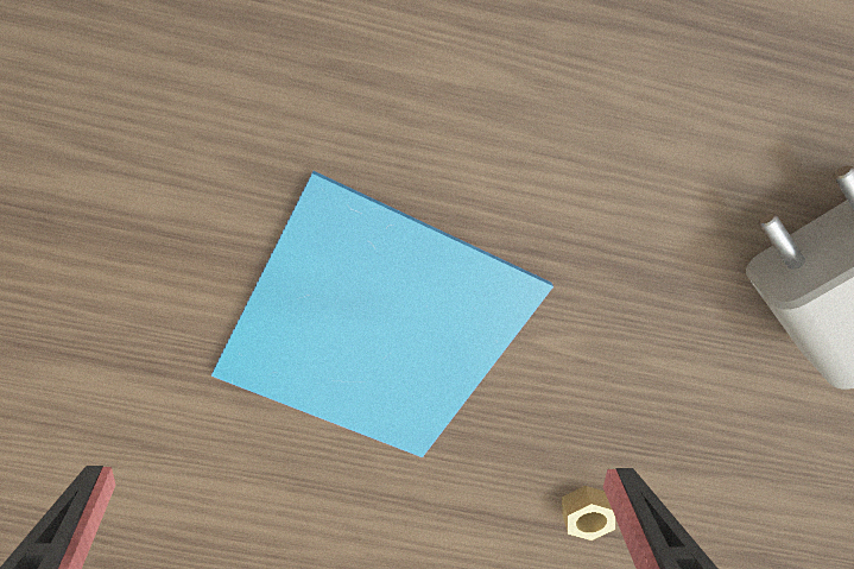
how far should the hand go to the side and up or down to be in front of the nut
8.2 centimetres right; 8.1 centimetres down

Is point (17,183) at a distance of less than 22 centimetres from the tips of the gripper fingers?
yes

Quick check: the tile or point (615,327), which is closer to the claw?
the tile

Please say if point (617,392) is on the left or right of the tool.
right

